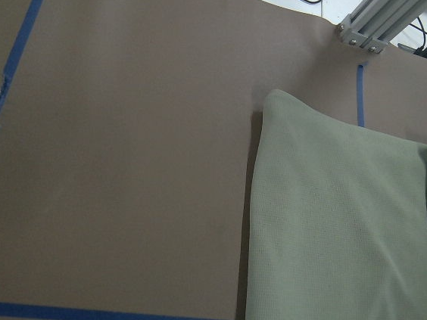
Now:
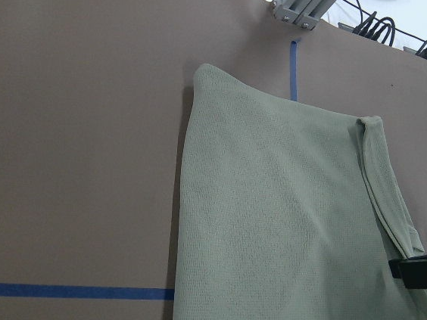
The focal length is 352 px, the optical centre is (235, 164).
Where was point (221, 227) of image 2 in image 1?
[292, 258]
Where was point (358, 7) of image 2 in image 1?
[421, 28]
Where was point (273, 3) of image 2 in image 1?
[340, 26]
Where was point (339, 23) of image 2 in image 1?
[399, 44]
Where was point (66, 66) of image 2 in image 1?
[143, 91]
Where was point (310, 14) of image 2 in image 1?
[378, 38]
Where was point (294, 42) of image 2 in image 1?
[360, 66]
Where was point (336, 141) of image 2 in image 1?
[405, 170]
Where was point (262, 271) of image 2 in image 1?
[333, 307]
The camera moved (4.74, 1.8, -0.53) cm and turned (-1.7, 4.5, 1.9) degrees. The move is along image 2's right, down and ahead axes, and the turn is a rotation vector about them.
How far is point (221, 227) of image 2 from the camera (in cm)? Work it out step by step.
Same point in image 1: (292, 258)
Lens distortion: small
Without the rotation = (292, 258) rotated by (1.7, -4.5, -1.9) degrees = (266, 245)
Parallax in x = 266 - 221 = 45 px
Pixels from centre = 266 - 235 = 31 px
Depth = (focal length · move right - pixels from centre · move ahead) / parallax = (352 · 4.74 - 31 · (-0.53)) / 45 = (1668.48 - (-16.43)) / 45 = 1684.91 / 45 = 37.4 cm
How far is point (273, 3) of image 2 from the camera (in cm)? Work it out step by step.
Same point in image 1: (340, 26)
Lens distortion: small
Without the rotation = (340, 26) rotated by (1.7, -4.5, -1.9) degrees = (307, 14)
Parallax in x = 307 - 273 = 34 px
Pixels from centre = 307 - 235 = 72 px
Depth = (focal length · move right - pixels from centre · move ahead) / parallax = (352 · 4.74 - 72 · (-0.53)) / 34 = (1668.48 - (-38.16)) / 34 = 1706.64 / 34 = 50.2 cm
